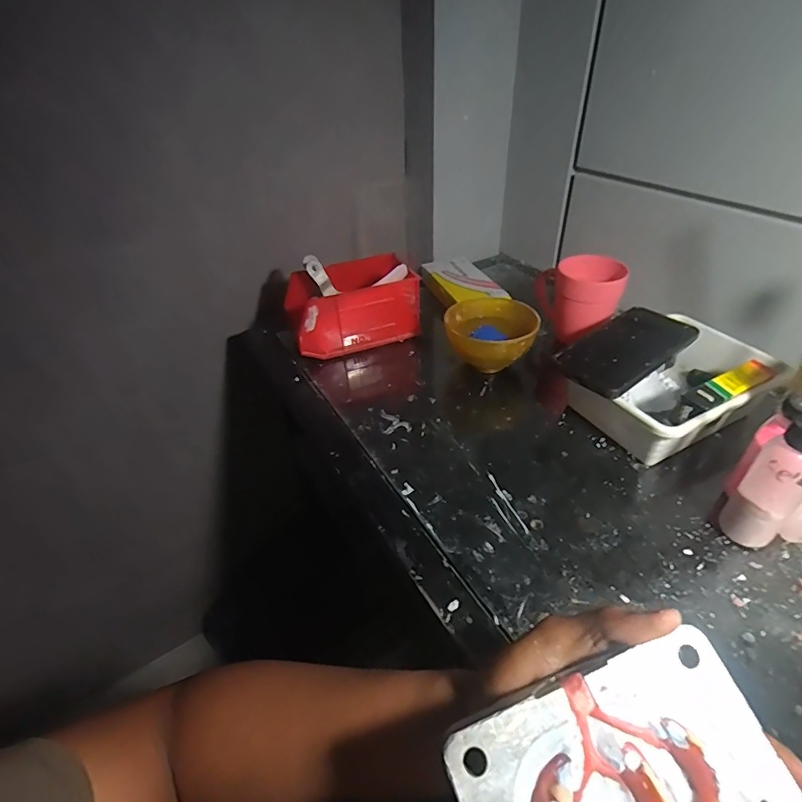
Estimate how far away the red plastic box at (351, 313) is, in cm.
63.2
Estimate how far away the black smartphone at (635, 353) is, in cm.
49.4
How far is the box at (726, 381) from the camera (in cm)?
44.1
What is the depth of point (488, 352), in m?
0.55
